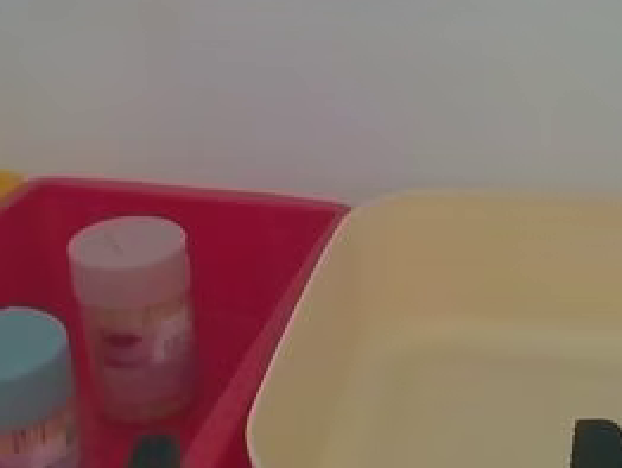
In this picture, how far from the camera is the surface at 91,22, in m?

Approx. 0.542 m.

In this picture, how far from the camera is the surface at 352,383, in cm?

Approx. 43.9 cm.

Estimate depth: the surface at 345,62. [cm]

Approx. 51.8 cm.

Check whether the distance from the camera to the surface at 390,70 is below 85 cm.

Yes.

